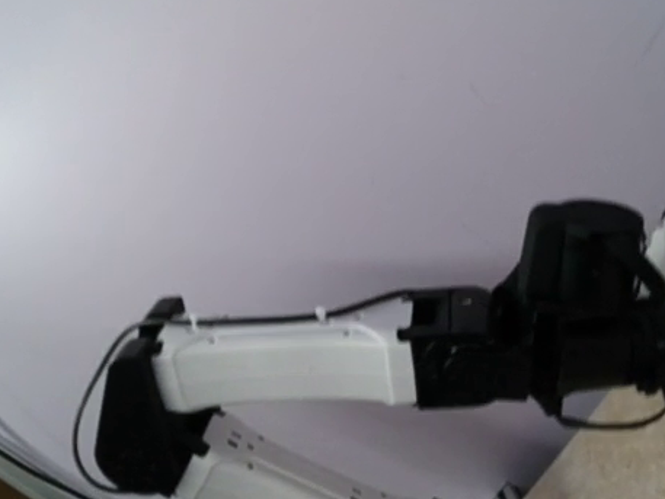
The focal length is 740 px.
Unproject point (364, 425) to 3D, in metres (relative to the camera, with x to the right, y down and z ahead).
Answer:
(0.034, 0.188, 0.782)

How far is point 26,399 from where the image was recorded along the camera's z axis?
76.9cm

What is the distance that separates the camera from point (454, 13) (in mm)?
721

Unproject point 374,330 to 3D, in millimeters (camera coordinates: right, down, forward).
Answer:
(27, 51, 464)

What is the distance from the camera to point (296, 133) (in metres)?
0.734

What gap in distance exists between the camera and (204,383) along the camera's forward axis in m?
0.485

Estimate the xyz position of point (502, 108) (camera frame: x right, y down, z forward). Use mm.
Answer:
(173, -144, 740)

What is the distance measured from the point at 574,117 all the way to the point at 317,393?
438 mm

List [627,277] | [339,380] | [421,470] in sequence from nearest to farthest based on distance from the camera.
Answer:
[627,277] < [339,380] < [421,470]

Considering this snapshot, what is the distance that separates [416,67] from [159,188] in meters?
0.285

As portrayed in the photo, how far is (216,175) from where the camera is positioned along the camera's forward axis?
0.738 meters

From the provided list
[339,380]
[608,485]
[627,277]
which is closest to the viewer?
[627,277]

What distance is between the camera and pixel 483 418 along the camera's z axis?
78.7 centimetres

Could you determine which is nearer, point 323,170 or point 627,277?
point 627,277

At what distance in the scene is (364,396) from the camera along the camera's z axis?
472 millimetres

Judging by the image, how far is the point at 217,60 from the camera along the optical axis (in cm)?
71.8

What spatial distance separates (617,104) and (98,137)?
0.537 metres

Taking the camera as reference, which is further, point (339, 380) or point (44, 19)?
point (44, 19)

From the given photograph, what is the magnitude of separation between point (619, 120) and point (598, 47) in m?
0.080

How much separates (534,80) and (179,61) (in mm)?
359

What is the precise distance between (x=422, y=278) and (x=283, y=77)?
0.249 metres

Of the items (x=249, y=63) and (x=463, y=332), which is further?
(x=249, y=63)

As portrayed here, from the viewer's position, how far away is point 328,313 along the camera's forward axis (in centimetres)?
49.6
